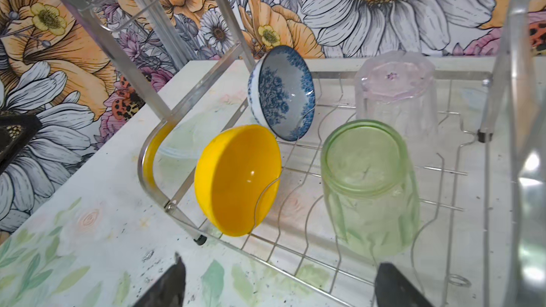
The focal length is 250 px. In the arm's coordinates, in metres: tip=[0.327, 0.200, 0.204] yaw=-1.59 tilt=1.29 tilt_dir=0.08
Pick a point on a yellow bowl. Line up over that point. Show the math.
Yellow bowl: at (240, 164)
Going straight down, the gripper lands: below the picture
Error right in the picture ≈ -0.079 m
Error up in the picture ≈ 0.150 m
Picture right, in the arm's axes = (cos(yaw), sin(yaw)) = (cos(-1.59), sin(-1.59)) = (-0.019, -1.000)
Picture up, in the arm's axes = (-sin(yaw), cos(yaw)) = (1.000, -0.019)
Move = error right · picture right + error up · picture up = -0.079 · (-0.019, -1.000) + 0.150 · (1.000, -0.019) = (0.152, 0.076) m
Goal = tip + move = (0.327, 0.200) + (0.152, 0.076) = (0.479, 0.276) m
Distance to move = √(0.152² + 0.076²) = 0.170 m
Lined up already (within 0.02 m)? 0.170 ≥ 0.02, so no
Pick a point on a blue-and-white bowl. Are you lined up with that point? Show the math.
Blue-and-white bowl: at (281, 92)
Going straight down, the gripper lands: below the picture
Error right in the picture ≈ -0.035 m
Error up in the picture ≈ 0.281 m
Picture right, in the arm's axes = (cos(yaw), sin(yaw)) = (cos(-1.59), sin(-1.59)) = (-0.019, -1.000)
Picture up, in the arm's axes = (-sin(yaw), cos(yaw)) = (1.000, -0.019)
Move = error right · picture right + error up · picture up = -0.035 · (-0.019, -1.000) + 0.281 · (1.000, -0.019) = (0.282, 0.030) m
Goal = tip + move = (0.327, 0.200) + (0.282, 0.030) = (0.609, 0.230) m
Distance to move = √(0.282² + 0.030²) = 0.284 m
Lined up (within 0.02 m)? 0.284 ≥ 0.02, so no
